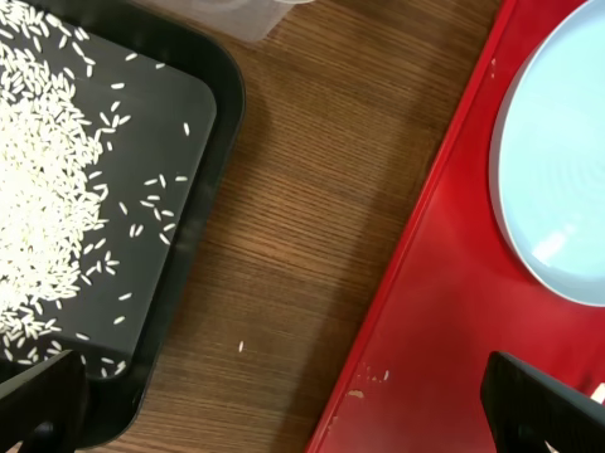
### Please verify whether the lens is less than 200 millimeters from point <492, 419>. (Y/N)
Y

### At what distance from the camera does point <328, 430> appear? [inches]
9.8 inches from the camera.

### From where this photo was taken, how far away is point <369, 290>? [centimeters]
About 23.9 centimeters from the camera.

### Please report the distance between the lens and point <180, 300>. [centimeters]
I'd estimate 21.4 centimeters.

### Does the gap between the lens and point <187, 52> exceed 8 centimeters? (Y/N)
Y

